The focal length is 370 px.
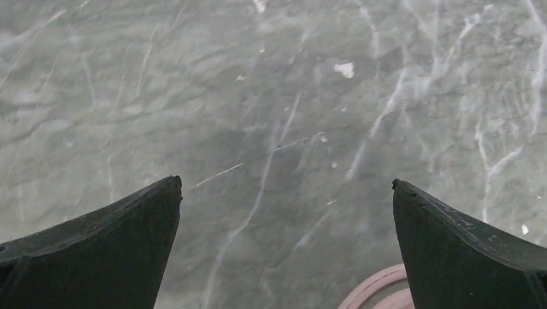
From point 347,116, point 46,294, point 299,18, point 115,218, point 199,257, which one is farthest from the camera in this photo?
point 299,18

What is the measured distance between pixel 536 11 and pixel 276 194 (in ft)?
0.75

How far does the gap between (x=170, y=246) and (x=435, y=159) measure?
149mm

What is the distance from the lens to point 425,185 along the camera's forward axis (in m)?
0.20

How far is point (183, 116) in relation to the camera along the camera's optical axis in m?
0.21

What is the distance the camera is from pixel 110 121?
0.673 ft

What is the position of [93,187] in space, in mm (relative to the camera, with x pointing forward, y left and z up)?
(194, 92, -16)

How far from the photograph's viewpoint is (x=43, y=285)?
74 mm

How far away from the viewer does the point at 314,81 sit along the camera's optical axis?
21.7cm

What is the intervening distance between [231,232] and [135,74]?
10.7 centimetres

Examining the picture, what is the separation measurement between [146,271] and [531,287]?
0.10 metres

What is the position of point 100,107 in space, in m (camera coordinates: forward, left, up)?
(0.208, 0.096, 0.026)

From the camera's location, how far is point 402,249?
133 mm

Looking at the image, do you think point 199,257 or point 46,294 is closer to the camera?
point 46,294

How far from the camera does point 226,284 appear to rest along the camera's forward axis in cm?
18.0

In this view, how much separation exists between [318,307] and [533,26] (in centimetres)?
23.6

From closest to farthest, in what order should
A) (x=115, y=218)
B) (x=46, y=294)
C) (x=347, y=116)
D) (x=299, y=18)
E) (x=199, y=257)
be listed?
(x=46, y=294) → (x=115, y=218) → (x=199, y=257) → (x=347, y=116) → (x=299, y=18)

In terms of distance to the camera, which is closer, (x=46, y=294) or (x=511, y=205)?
(x=46, y=294)

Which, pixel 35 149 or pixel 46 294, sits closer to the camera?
pixel 46 294

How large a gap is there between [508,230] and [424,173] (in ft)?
0.18

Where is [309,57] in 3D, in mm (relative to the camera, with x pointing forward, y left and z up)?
(222, -23, 60)

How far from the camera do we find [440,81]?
22.0 cm

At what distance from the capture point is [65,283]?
8.0 cm
